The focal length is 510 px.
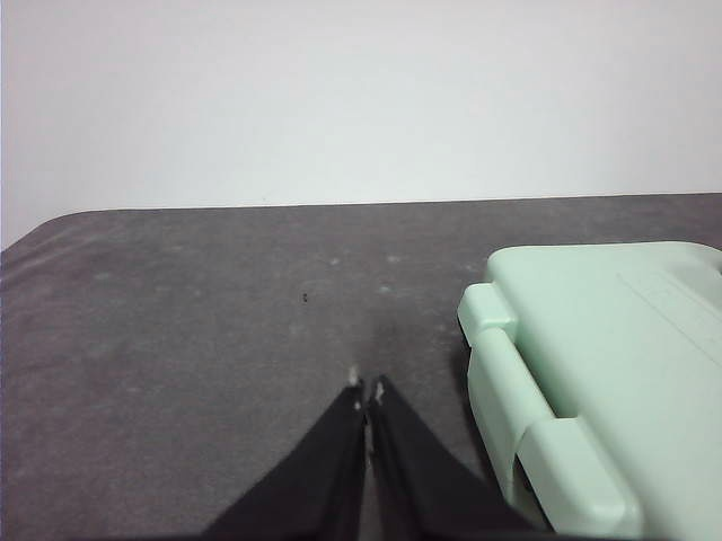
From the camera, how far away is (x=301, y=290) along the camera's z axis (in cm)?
49.3

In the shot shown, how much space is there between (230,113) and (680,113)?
61.7cm

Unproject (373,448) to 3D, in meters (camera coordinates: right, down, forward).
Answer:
(0.001, 0.040, 0.117)

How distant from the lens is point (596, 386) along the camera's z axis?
0.222 metres

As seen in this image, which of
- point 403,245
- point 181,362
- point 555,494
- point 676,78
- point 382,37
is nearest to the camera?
point 555,494

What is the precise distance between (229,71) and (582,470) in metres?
0.616

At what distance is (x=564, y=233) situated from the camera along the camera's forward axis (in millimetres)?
622

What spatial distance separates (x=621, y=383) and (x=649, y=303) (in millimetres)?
82

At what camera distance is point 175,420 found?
331 millimetres

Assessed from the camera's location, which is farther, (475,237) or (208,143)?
(208,143)

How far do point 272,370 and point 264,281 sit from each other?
151 millimetres

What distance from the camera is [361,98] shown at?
0.675m

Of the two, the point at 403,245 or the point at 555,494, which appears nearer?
the point at 555,494

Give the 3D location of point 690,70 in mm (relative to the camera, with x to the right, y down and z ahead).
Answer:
(433, -272, 693)

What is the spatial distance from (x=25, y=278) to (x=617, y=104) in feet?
2.461

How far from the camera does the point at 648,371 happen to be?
0.229 metres

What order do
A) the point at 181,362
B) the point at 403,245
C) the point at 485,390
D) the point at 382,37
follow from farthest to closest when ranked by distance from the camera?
the point at 382,37 → the point at 403,245 → the point at 181,362 → the point at 485,390

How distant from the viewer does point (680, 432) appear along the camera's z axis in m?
0.194

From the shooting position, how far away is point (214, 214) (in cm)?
69.8

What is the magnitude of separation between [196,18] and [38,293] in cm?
36.5

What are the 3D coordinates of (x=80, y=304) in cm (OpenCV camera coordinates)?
(-26.3, 3.1, 46.9)

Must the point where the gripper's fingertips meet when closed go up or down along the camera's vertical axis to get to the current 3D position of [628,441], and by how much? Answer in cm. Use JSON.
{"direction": "down", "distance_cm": 3.4}

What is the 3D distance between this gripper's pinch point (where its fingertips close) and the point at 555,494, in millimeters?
110

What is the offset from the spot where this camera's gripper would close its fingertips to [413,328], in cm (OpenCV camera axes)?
(3.6, 1.9, 30.8)

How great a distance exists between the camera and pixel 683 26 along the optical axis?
66.6 centimetres

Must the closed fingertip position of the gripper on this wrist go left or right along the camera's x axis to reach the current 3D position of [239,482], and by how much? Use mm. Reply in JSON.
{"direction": "left", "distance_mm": 73}

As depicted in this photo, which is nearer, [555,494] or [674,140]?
[555,494]
